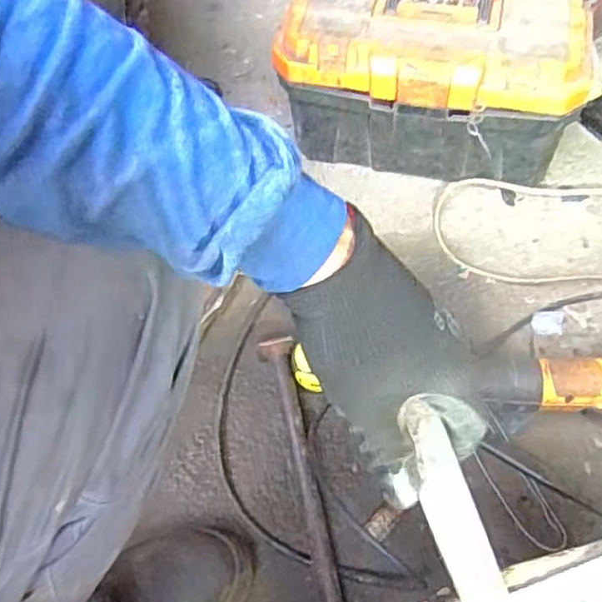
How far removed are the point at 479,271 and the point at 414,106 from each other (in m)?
0.228

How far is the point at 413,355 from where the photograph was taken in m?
0.333

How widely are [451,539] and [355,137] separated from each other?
0.637m

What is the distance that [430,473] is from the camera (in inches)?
14.82

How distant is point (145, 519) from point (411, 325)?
48.3cm

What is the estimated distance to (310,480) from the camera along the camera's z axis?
67.5 cm

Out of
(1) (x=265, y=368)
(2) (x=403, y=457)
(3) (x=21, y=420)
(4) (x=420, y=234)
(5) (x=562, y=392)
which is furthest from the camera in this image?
(4) (x=420, y=234)

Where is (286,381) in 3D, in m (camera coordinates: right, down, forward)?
(-0.016, 0.094, 0.738)

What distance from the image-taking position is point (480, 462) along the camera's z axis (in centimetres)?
66.6

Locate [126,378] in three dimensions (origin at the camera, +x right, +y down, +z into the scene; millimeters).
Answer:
(-90, 40, 335)

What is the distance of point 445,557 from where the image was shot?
14.47 inches

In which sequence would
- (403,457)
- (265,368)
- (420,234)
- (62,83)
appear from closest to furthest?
1. (62,83)
2. (403,457)
3. (265,368)
4. (420,234)

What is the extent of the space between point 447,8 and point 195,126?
64.8 centimetres

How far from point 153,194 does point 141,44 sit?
0.225 ft

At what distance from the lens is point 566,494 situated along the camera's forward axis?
0.669 meters

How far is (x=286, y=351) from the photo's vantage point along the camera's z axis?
2.489ft

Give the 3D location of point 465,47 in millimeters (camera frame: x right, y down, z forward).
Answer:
(200, -307, 777)

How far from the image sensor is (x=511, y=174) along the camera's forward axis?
880 millimetres

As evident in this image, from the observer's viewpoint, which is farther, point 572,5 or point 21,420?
point 572,5

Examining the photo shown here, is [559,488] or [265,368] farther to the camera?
[265,368]

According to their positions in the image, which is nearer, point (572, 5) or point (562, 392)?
point (562, 392)

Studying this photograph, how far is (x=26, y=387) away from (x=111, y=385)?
0.129 feet

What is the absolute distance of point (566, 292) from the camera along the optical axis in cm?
80.7
